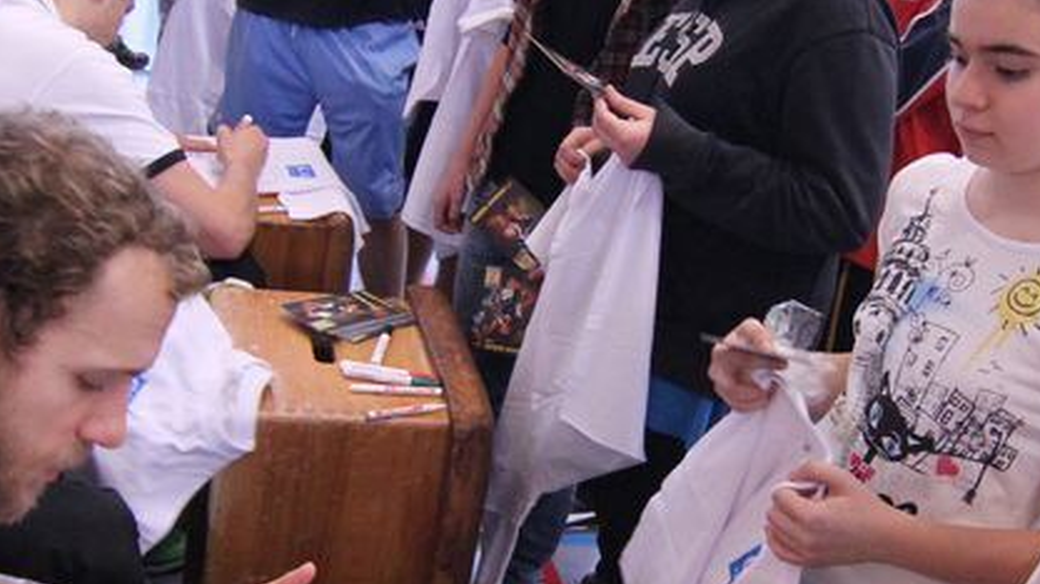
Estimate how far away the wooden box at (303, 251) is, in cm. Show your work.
Opposite edges: (250, 245), (356, 245)
Actual size ≈ 24.0 cm
Size in the image = 356 − 250 = 106 px
Focal length ≈ 1370 px
Depth = focal length × actual size ÷ size in the image = 1370 × 24.0 ÷ 106 = 310.2 cm
